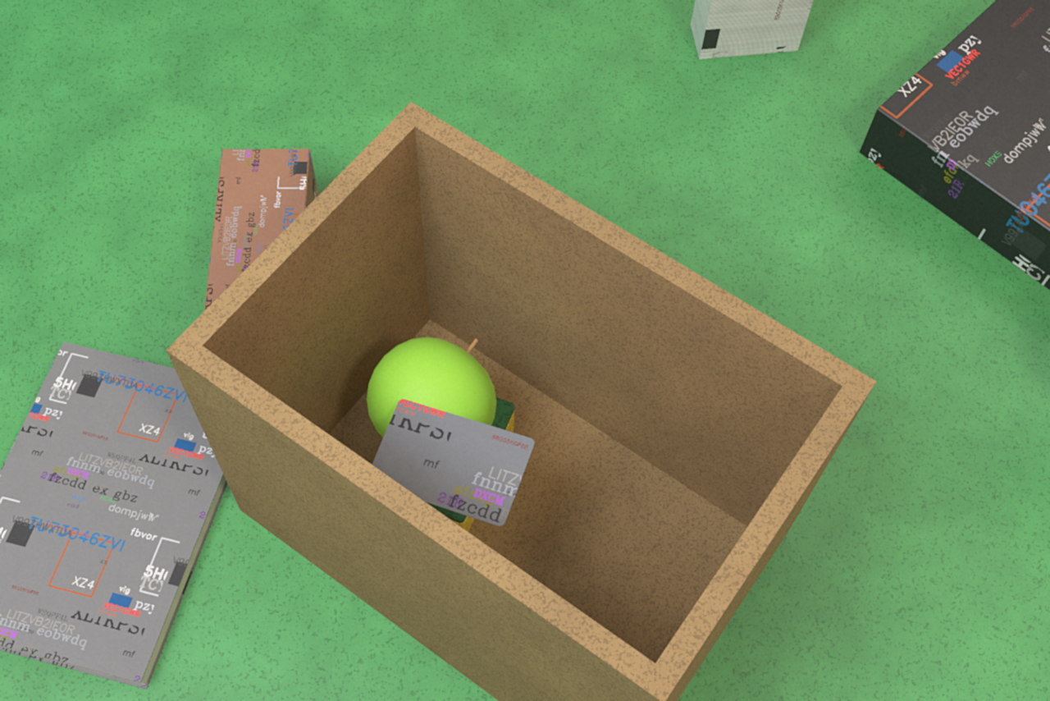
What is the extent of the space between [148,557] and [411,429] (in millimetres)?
201

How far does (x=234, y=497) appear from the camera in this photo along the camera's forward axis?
0.843m

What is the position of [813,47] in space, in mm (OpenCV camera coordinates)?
(236, -248, 1043)

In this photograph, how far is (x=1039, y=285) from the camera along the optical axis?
93.9 centimetres

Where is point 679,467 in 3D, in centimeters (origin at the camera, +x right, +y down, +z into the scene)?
(10.1, 7.7, 83.6)

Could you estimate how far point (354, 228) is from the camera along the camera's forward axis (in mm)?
724

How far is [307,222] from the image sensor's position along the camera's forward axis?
685 millimetres

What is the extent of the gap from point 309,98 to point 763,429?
477mm

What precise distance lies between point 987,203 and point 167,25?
2.147ft

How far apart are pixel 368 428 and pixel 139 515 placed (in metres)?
0.158

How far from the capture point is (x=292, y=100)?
1003mm

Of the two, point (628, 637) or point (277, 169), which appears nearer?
point (628, 637)

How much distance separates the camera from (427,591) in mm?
686

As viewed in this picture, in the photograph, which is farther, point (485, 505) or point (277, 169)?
point (277, 169)

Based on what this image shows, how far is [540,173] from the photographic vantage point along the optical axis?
0.976 metres

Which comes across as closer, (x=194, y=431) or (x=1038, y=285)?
(x=194, y=431)

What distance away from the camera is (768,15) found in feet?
3.273
